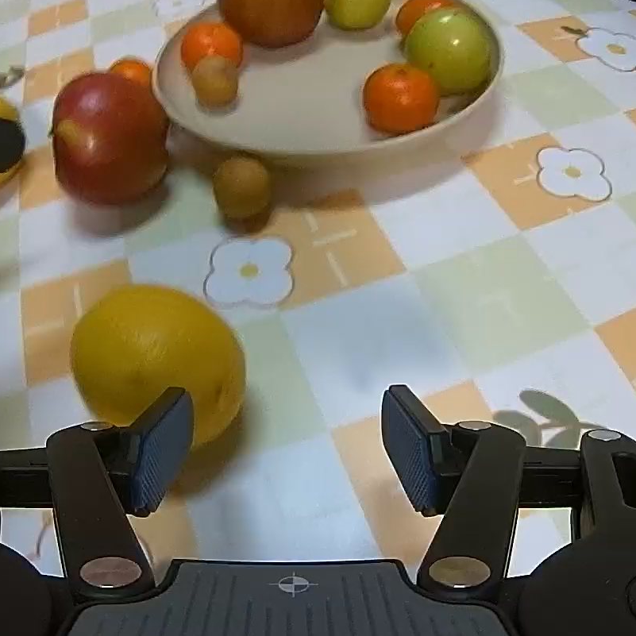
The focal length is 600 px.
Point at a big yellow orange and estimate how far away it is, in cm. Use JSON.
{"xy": [157, 364], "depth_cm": 15.2}
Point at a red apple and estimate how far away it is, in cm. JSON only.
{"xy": [109, 138], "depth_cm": 25.7}
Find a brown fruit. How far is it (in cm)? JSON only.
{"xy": [240, 183], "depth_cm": 25.8}
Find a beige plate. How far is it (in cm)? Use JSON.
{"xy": [314, 114], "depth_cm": 31.1}
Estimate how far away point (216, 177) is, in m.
0.263
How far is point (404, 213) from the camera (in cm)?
26.4
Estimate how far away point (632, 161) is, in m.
0.268
